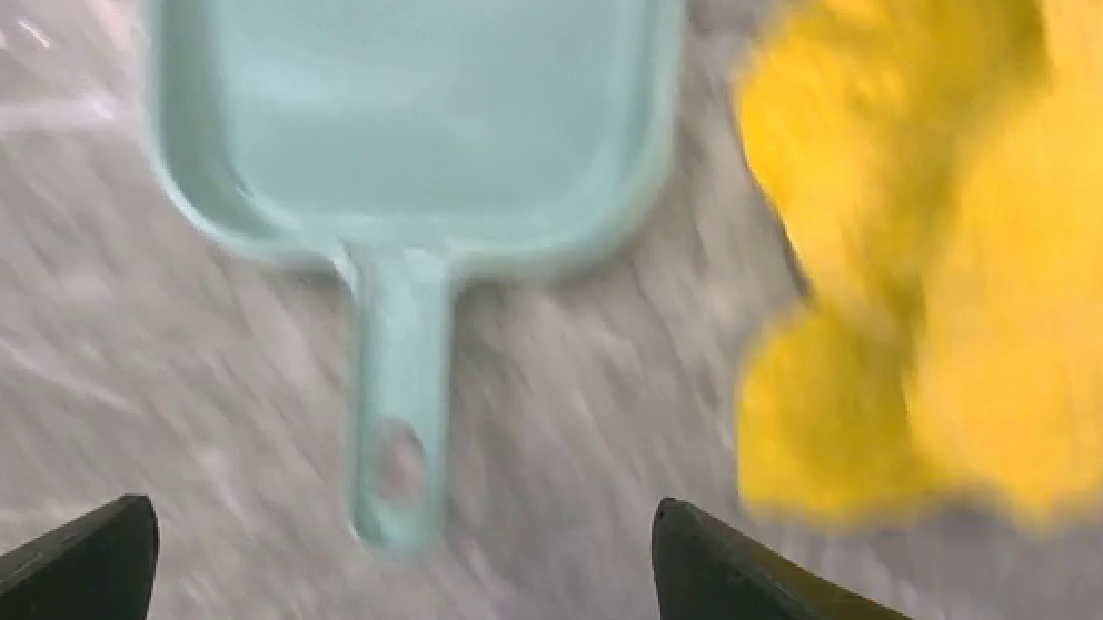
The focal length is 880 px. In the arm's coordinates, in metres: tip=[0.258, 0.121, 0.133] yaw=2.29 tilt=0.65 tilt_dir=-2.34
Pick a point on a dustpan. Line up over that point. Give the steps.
Dustpan: pixel (410, 85)
Spot straight below the gripper: (437, 401)
Offset right in the picture ≈ -0.009 m
Offset up in the picture ≈ 0.087 m
Picture right, in the arm's axes = (cos(yaw), sin(yaw)) = (cos(2.29), sin(2.29)) = (-0.659, 0.752)
Picture up, in the arm's axes = (-sin(yaw), cos(yaw)) = (-0.752, -0.659)
Move = offset right · picture right + offset up · picture up = -0.009 · (-0.659, 0.752) + 0.087 · (-0.752, -0.659) = (-0.059, -0.064) m
New position = tip + move = (0.258, 0.121) + (-0.059, -0.064) = (0.199, 0.057) m
Distance to move = √((-0.059)² + (-0.064)²) = 0.087 m
Lined up before moving (within 0.02 m)? 0.087 ≥ 0.02, so no
